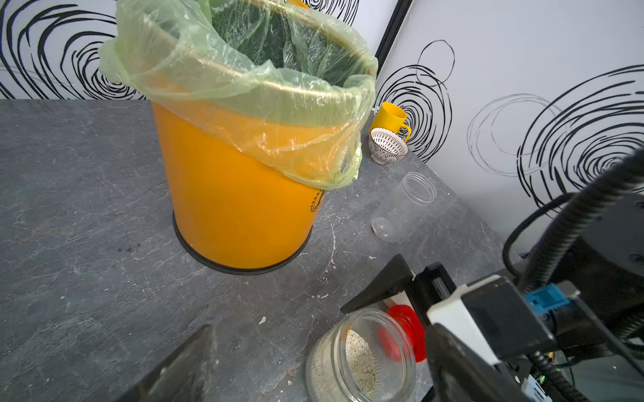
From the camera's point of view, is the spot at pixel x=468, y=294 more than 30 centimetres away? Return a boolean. False
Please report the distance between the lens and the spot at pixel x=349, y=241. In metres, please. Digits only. 0.436
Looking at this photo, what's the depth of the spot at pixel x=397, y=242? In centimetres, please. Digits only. 46.7
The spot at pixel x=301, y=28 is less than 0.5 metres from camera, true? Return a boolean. True
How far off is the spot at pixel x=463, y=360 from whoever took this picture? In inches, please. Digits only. 2.8
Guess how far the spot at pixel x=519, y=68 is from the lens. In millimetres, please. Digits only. 547
